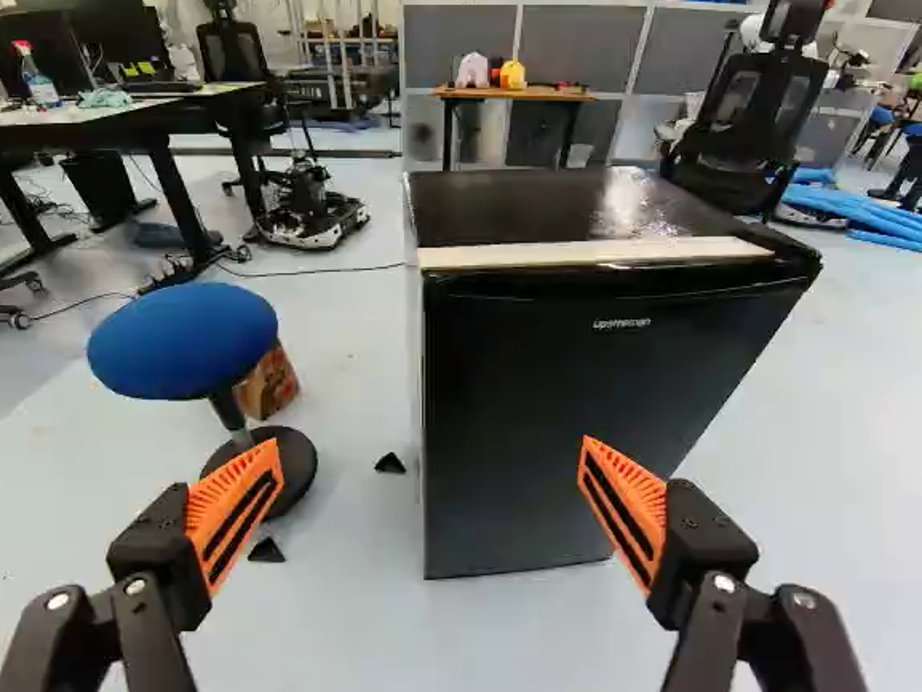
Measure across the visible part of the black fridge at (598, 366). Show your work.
Physical size ~ 45.7 cm
Edge pixels: (420, 376), (755, 359)
Apparent size = sqrt((755 - 420)**2 + (376 - 359)**2) = 335 px
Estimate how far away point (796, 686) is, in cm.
8.6
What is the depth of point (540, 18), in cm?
239.4
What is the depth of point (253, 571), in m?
0.914
